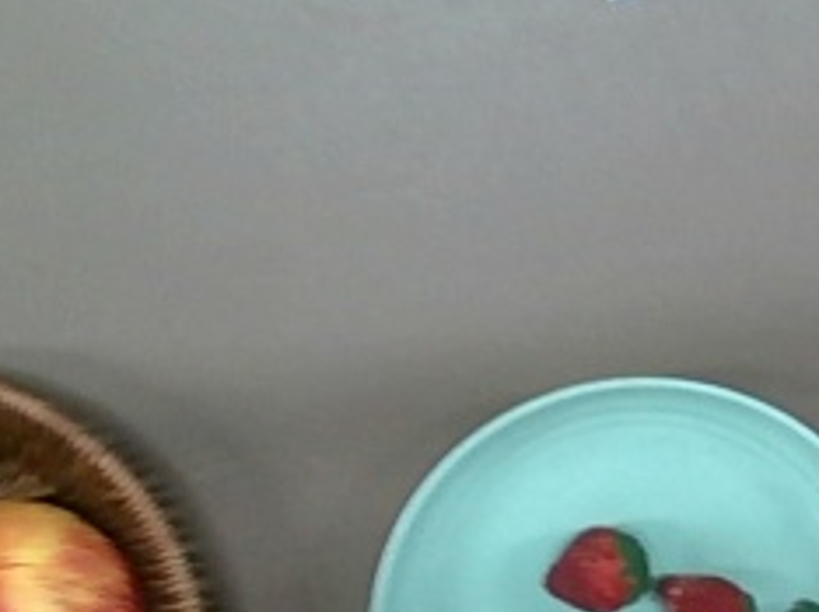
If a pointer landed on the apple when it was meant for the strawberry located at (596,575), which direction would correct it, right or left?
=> Right.
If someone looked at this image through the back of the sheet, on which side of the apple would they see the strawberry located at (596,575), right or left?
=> Left.
